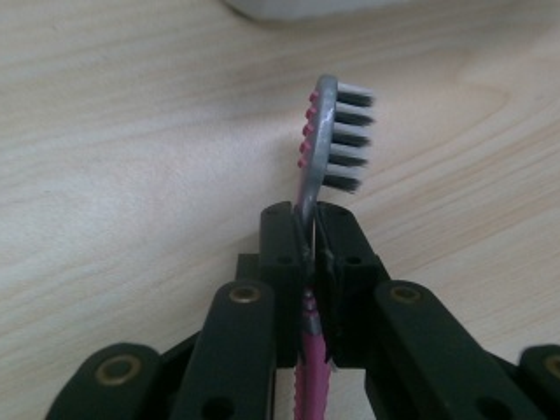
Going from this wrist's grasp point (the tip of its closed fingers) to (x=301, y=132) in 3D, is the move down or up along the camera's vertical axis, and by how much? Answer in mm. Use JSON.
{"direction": "up", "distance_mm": 35}

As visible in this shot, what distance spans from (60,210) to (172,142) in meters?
0.041

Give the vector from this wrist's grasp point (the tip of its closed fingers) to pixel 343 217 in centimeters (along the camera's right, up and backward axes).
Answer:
(1.0, 0.6, 1.6)

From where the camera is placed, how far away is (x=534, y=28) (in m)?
0.156

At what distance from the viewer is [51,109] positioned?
116 millimetres

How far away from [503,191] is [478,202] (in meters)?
0.012

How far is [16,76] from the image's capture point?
4.52 inches

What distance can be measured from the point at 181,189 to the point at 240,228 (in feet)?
0.076

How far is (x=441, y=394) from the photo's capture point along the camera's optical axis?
0.162ft

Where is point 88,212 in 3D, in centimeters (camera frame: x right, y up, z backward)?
(-6.0, -0.1, -11.7)

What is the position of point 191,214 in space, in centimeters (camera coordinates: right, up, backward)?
(-2.9, -0.1, -12.3)

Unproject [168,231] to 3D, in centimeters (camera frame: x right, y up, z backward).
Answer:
(-3.6, -0.7, -12.2)

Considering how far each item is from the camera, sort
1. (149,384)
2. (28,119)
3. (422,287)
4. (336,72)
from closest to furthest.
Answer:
(149,384) < (422,287) < (28,119) < (336,72)

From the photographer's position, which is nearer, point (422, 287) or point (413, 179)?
point (422, 287)

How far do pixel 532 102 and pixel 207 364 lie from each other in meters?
0.163

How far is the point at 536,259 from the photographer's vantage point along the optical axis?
0.492 ft

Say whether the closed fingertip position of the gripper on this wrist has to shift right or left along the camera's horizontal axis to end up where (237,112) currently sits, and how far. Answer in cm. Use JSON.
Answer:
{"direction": "left", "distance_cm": 2.1}

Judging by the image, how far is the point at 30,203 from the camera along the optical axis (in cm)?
11.4

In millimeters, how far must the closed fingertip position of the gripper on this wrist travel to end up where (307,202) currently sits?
17

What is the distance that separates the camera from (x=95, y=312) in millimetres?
116

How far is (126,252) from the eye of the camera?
0.119 metres

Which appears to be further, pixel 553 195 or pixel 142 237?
pixel 553 195

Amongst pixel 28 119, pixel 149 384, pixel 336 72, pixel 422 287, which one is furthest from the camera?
pixel 336 72

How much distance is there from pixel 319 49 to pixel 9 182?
0.111 m

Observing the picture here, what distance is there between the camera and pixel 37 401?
0.365ft
